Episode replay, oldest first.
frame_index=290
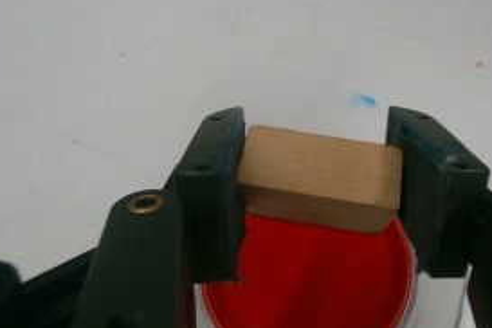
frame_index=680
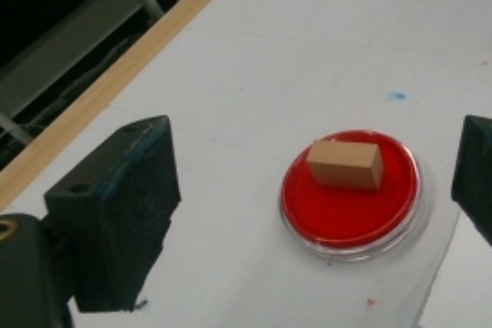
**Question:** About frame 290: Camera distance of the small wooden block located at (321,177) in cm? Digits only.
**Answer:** 8.8

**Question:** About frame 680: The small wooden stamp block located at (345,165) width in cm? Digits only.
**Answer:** 2.4

